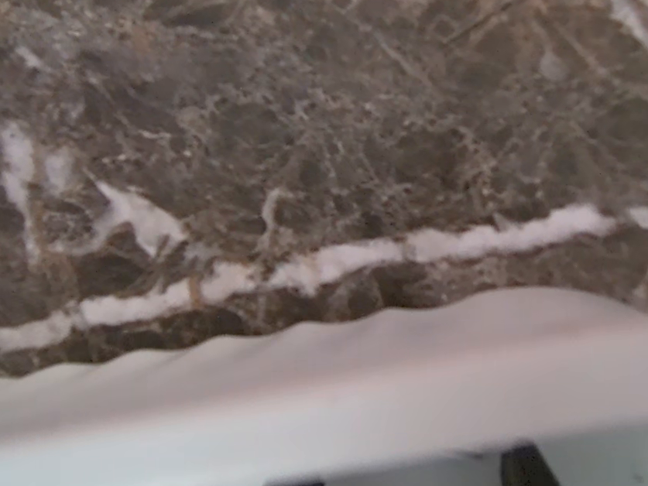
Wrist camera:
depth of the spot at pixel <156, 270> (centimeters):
11.5
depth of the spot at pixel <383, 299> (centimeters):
10.5
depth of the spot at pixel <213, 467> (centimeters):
11.1
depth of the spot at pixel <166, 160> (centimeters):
11.2
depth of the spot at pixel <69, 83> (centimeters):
11.4
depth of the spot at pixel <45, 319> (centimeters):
12.2
